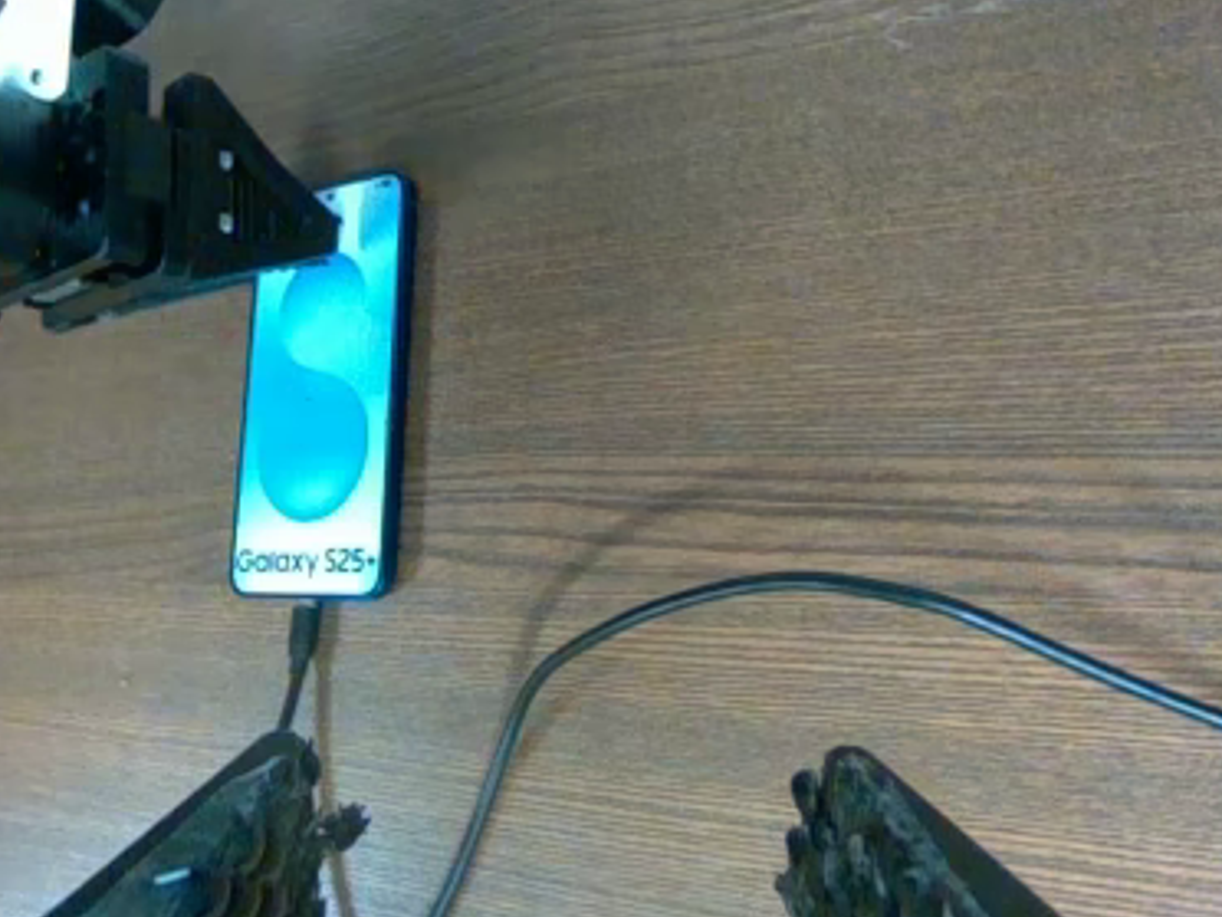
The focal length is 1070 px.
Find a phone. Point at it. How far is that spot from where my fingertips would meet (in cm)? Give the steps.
Where the fingertips would meet: pixel (569, 792), depth ≈ 9.5 cm
Phone: pixel (313, 530), depth ≈ 38.8 cm
Forward = object depth − fingertip depth = 38.8 − 9.5 = 29.3 cm
Right of the fingertips ≈ -9.3 cm
Down from the fingertips ≈ 1.2 cm
Distance = √(forward² + right² + down²) = √(29.3² + (-9.3)² + 1.2²) = 30.8 cm
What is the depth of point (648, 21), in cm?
37.1
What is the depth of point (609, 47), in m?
0.38
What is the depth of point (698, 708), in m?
0.32
